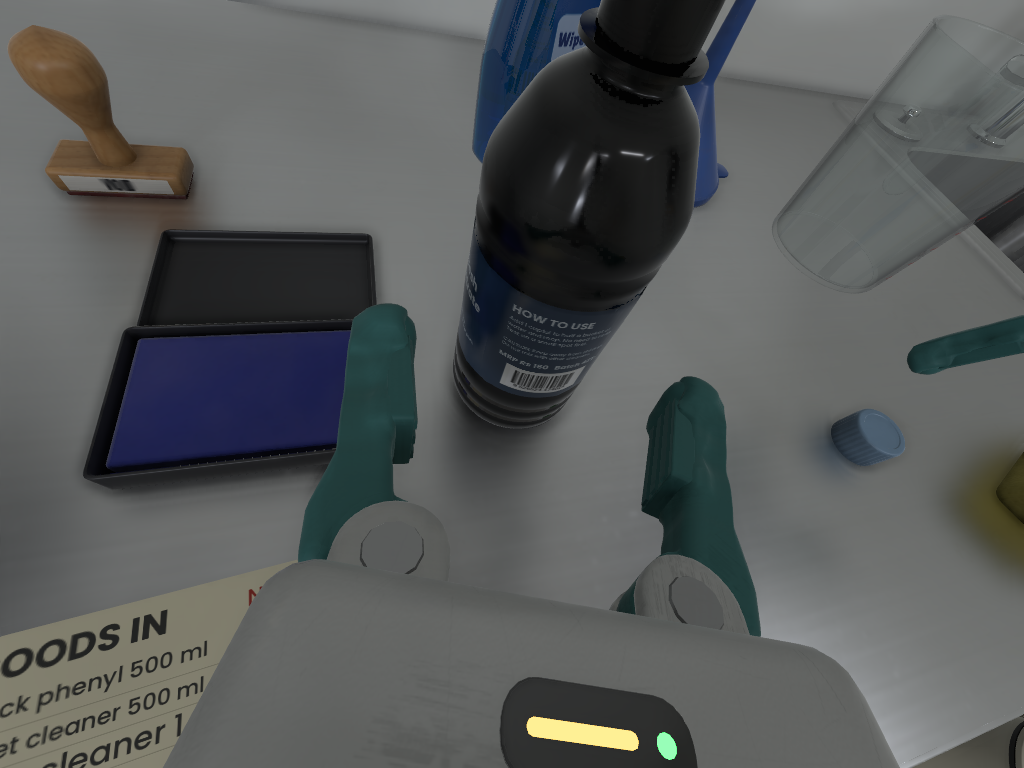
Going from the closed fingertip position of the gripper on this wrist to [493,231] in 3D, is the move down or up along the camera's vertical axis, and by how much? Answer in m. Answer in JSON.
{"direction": "up", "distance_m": 0.042}

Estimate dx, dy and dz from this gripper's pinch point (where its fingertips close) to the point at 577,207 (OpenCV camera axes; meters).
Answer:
(0.008, -0.040, -0.020)

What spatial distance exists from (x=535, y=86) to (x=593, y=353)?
0.089 meters

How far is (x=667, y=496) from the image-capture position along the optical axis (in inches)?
3.75

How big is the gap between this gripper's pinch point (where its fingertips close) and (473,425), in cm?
10.0

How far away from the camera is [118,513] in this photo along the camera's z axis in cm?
16.5

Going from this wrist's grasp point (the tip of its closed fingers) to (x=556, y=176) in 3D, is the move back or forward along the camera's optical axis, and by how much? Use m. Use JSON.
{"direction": "back", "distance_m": 0.022}

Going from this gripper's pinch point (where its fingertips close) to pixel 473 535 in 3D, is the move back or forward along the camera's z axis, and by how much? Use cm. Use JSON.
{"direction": "forward", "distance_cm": 6.5}

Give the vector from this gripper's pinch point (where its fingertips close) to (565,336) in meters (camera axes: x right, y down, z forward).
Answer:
(0.010, -0.012, 0.018)

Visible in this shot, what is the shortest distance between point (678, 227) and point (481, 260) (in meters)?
0.060

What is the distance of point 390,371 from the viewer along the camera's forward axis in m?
0.094

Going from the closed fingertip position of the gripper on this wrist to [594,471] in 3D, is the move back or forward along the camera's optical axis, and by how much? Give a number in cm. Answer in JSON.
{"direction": "forward", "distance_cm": 9.3}

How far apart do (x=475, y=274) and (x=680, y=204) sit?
0.068 m

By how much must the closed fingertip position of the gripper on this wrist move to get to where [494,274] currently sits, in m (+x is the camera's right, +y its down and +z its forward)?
(-0.014, -0.031, 0.008)

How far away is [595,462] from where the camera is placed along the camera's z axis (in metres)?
0.219

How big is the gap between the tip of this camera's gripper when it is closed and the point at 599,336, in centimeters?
3.6

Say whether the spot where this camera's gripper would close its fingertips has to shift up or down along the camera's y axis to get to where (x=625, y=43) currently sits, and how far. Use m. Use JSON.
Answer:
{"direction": "up", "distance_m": 0.069}

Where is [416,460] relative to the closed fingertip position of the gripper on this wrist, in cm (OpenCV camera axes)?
(-5.5, 4.2, 7.7)

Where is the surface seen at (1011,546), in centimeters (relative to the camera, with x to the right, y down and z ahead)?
(30.2, 9.8, 24.7)

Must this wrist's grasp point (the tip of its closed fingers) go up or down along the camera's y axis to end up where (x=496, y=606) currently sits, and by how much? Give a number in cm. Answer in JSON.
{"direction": "down", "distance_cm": 2.9}
